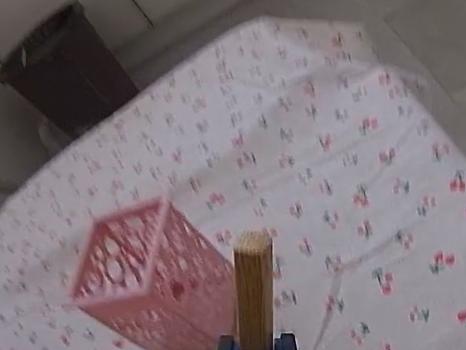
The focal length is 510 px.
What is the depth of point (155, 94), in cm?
63.5
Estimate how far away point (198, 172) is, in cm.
49.3
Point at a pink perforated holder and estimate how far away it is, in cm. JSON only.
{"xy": [152, 280], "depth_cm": 30.0}
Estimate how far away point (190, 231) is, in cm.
35.1
